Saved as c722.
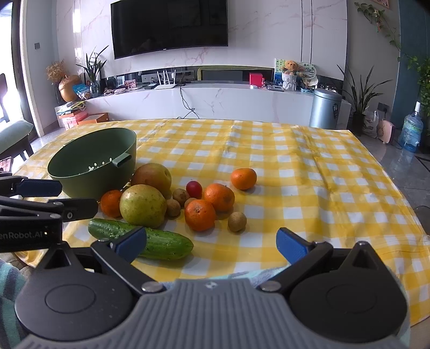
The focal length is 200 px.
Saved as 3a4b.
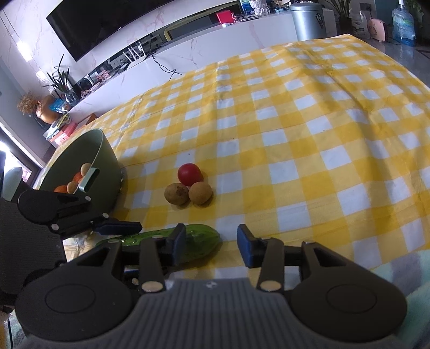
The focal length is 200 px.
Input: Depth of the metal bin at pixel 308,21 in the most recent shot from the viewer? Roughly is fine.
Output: 95 cm
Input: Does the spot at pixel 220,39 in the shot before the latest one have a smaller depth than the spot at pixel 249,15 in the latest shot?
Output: no
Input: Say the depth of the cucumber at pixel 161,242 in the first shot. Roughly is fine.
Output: 23 cm
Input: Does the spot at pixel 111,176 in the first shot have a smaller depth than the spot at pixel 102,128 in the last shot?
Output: yes
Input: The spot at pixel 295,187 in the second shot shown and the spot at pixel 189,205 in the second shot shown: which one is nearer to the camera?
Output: the spot at pixel 295,187 in the second shot shown
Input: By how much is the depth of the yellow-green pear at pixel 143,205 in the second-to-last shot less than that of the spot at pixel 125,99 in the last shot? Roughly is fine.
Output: 145 cm
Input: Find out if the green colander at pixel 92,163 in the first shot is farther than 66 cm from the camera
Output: no
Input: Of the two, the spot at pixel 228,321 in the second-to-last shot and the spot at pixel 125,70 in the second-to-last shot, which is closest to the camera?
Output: the spot at pixel 228,321 in the second-to-last shot
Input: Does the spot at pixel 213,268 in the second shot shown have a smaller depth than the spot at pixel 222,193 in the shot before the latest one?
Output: yes
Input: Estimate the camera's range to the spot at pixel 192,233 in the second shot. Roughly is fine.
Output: 16 cm
